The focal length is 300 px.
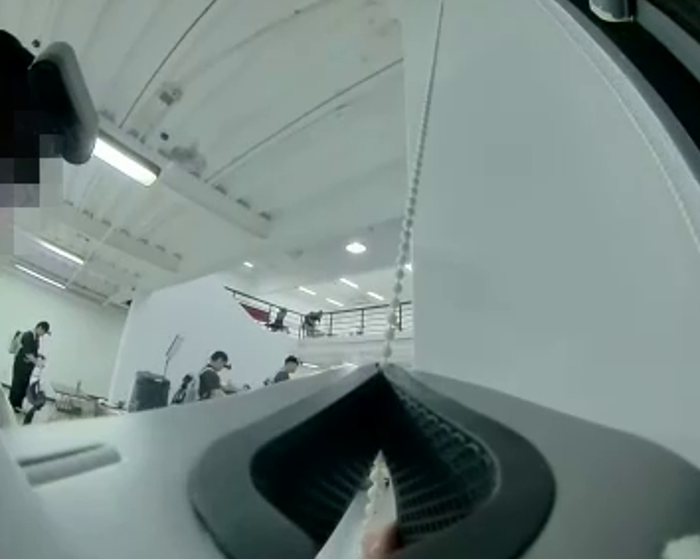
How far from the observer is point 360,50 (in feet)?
3.491

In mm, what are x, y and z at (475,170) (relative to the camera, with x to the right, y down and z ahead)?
(110, -94, 235)

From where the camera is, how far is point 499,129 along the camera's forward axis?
226 millimetres

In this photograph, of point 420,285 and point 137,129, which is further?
point 137,129

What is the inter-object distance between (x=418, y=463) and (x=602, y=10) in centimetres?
35.5

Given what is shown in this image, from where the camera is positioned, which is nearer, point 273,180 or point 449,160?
point 449,160

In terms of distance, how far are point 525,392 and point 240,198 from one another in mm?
2400

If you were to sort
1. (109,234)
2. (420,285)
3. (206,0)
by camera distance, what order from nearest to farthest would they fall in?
(420,285) < (206,0) < (109,234)

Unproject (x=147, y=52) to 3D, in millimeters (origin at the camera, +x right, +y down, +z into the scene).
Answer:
(-1061, -1070, 1091)

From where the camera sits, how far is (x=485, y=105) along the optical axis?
24.3cm

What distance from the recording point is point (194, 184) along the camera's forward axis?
2005 millimetres

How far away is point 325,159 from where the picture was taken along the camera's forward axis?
5.736ft

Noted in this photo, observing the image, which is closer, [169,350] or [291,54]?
[291,54]

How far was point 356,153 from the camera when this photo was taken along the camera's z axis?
5.497ft

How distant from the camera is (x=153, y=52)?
109.3 cm

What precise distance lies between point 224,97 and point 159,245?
2.566m

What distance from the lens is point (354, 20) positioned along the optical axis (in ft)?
3.069

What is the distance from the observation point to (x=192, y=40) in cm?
104.6

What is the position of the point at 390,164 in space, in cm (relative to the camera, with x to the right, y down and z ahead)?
(24.5, -71.0, 174.1)

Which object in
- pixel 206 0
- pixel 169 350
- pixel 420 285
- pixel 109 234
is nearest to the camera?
pixel 420 285

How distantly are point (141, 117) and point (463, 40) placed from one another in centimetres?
199.5

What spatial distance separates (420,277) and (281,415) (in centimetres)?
18.6

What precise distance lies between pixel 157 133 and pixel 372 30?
149.1cm
